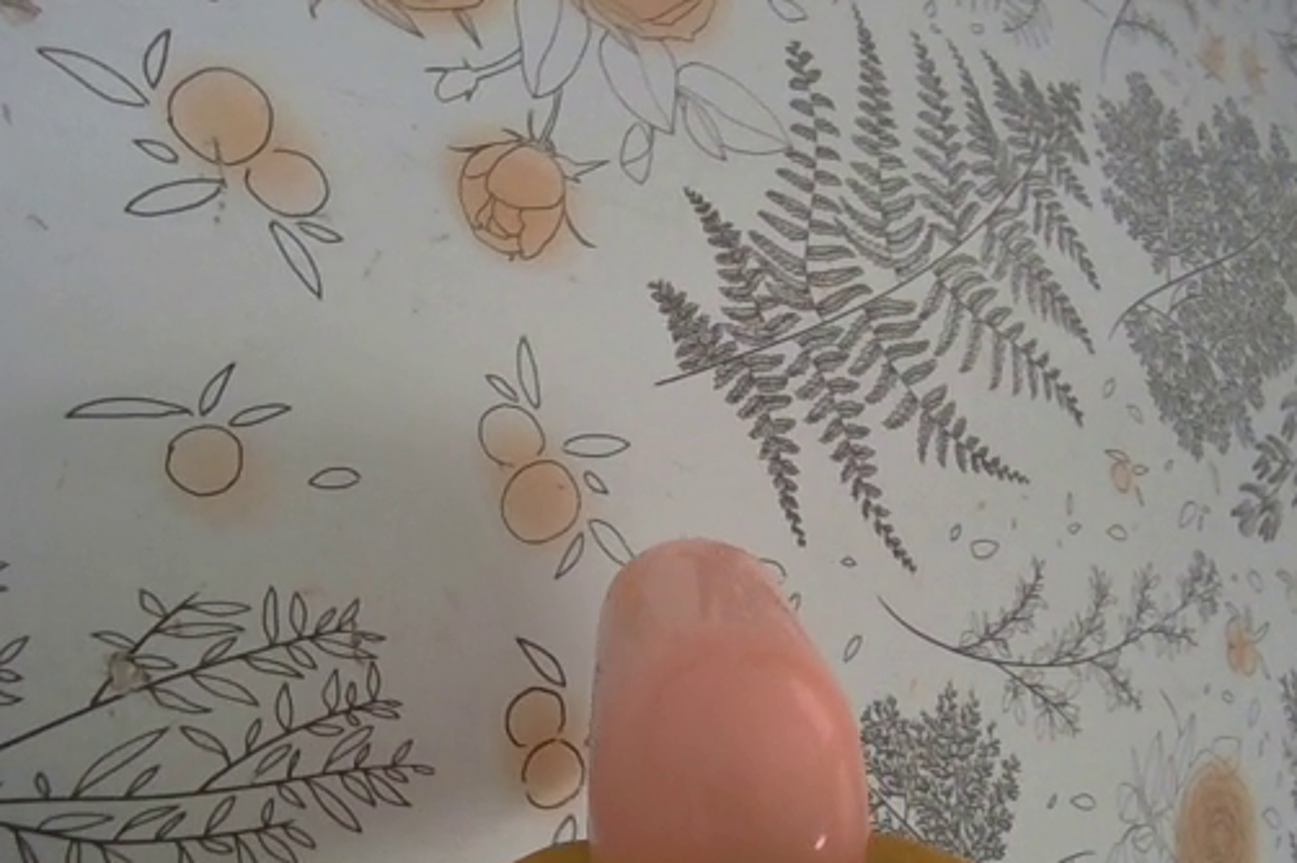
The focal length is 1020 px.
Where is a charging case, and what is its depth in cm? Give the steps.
Position in the image: (724, 755)
Edges: (590, 839), (866, 839)
Span in the image = 866 - 590 = 276 px
True span ≈ 2.1 cm
Distance = focal length × true span / span in the image = 1020 × 2.1 / 276 = 7.8 cm
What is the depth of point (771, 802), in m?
0.071
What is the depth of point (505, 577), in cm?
13.6
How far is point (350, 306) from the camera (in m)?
0.128
